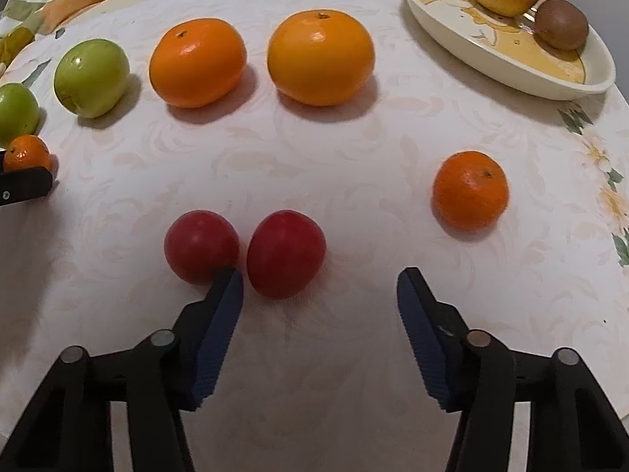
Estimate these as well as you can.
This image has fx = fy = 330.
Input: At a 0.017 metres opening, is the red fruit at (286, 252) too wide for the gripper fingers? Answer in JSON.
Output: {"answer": true}
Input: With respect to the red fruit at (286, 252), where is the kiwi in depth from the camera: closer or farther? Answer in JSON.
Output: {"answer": "farther"}
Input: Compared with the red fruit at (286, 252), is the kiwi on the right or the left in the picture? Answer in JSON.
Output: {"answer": "right"}
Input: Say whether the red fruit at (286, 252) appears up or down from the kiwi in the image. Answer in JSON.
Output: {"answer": "down"}
